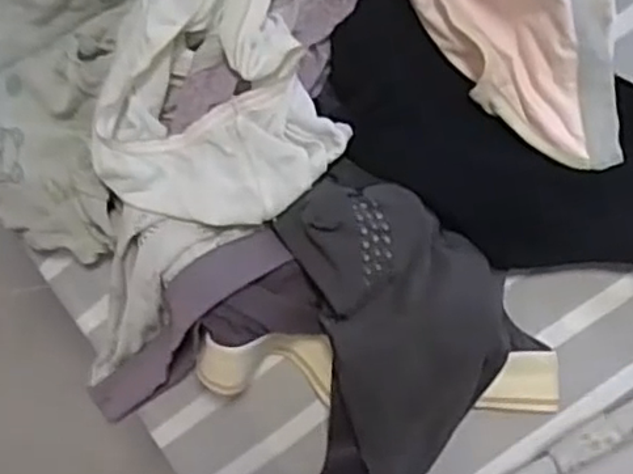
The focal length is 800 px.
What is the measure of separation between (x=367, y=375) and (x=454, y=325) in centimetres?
5.5

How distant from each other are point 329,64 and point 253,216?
101mm

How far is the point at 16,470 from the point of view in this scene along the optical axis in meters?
1.022

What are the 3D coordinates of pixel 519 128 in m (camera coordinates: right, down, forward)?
(0.114, -0.061, 0.456)

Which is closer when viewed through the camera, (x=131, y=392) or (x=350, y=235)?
(x=350, y=235)

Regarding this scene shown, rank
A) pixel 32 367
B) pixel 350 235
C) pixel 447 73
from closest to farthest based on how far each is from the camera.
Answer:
pixel 350 235 < pixel 447 73 < pixel 32 367

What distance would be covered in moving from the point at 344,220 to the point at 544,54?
5.94 inches

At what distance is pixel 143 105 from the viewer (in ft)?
1.452

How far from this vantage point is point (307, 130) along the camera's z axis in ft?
1.396

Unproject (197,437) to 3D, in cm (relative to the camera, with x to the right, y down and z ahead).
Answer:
(-7.5, 12.6, 49.7)

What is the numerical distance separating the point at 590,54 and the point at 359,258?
168 mm

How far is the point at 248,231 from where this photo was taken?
43.8 centimetres

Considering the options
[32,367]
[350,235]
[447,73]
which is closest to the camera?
[350,235]

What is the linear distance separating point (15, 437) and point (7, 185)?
0.645m

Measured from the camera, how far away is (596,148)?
0.448 meters

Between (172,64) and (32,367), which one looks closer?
(172,64)

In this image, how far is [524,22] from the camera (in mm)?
460

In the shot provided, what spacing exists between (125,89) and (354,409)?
0.711 feet

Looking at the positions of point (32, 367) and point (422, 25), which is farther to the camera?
point (32, 367)

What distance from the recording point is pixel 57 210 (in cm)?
48.0

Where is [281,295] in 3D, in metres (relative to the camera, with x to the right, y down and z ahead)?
(-0.019, 0.031, 0.431)

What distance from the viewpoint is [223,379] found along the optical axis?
442 mm

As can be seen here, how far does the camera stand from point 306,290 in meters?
0.435
